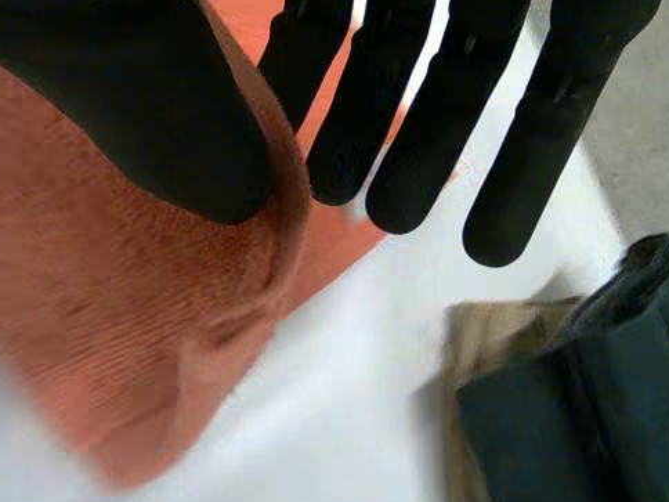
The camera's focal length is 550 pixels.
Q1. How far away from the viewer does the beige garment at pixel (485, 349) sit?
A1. 31.1 cm

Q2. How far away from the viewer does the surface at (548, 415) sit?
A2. 23.7 cm

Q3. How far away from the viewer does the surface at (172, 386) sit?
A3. 20.5 cm

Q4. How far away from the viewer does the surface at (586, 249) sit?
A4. 53.1 cm

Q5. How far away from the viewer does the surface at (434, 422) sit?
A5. 31.1 cm

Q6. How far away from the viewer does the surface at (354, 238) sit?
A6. 31.0 cm

